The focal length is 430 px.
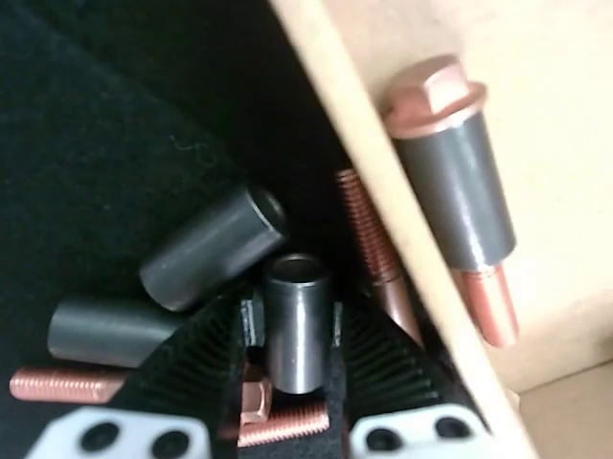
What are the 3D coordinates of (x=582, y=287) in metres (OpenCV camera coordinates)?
(0.086, 0.020, 0.134)

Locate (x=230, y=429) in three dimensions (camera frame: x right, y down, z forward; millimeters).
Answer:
(-15, 43, 90)

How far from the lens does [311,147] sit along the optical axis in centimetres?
11.2

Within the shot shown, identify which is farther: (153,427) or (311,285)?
(311,285)

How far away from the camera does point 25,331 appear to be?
138 mm

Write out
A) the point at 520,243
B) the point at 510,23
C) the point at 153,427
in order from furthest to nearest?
1. the point at 520,243
2. the point at 510,23
3. the point at 153,427

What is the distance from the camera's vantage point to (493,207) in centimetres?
10.3

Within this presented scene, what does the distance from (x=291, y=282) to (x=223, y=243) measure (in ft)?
0.065

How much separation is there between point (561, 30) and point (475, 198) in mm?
43

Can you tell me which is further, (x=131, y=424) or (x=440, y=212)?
(x=440, y=212)

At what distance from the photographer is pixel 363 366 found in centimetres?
9.4

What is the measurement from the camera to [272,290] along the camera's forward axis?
109mm

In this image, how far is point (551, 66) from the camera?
104mm

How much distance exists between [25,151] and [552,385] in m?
0.179

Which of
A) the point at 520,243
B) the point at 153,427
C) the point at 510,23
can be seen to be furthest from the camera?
the point at 520,243

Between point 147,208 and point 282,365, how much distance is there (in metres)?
0.056

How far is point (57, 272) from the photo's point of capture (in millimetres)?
129

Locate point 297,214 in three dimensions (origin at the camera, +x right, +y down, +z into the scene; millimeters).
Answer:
(-1, -2, 121)

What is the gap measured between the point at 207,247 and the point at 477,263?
0.067m

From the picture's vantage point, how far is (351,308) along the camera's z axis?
0.112 m

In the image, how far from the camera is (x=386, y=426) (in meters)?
0.079

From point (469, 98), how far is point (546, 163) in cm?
3.8

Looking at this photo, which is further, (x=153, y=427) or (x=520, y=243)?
(x=520, y=243)
